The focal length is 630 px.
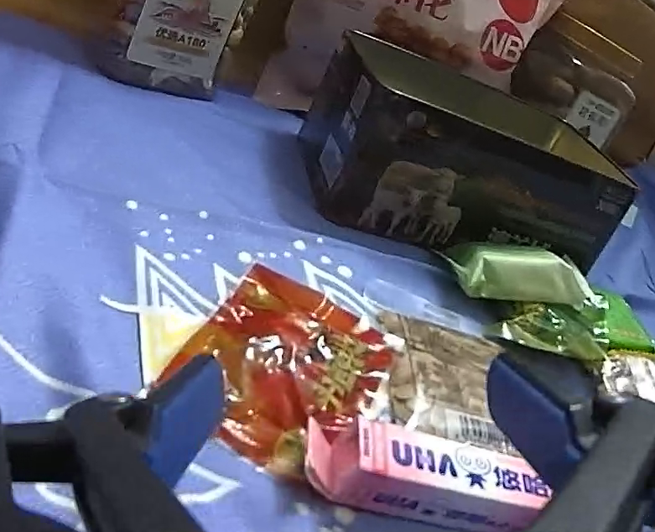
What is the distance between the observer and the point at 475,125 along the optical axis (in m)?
0.329

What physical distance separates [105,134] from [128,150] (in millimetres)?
18

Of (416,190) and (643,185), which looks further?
(643,185)

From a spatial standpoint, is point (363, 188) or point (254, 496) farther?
point (363, 188)

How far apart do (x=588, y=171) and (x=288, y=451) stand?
264mm

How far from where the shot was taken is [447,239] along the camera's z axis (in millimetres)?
373

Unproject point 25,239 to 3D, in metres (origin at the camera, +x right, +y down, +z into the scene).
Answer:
(-0.112, -0.008, 0.212)

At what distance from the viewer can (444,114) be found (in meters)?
0.322

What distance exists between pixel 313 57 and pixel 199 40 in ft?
0.345

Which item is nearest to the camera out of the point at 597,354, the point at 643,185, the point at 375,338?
the point at 375,338

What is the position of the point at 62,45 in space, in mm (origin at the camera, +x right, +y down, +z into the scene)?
(-185, -148, 386)

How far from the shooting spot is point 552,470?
0.347 feet

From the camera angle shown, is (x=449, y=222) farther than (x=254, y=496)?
Yes

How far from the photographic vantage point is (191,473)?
178 millimetres

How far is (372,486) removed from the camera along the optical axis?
0.606 ft

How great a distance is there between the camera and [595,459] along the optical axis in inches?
3.08

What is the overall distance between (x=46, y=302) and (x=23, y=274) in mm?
14

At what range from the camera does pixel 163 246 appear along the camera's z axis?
259 mm

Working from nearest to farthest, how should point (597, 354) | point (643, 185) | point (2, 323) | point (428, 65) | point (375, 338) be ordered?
1. point (2, 323)
2. point (375, 338)
3. point (597, 354)
4. point (428, 65)
5. point (643, 185)

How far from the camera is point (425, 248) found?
1.220 feet

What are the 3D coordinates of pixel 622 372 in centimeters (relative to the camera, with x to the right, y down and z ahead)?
(16.1, 6.1, 31.5)

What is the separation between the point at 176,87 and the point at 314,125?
10.0 cm

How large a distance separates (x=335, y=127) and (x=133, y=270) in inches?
6.80
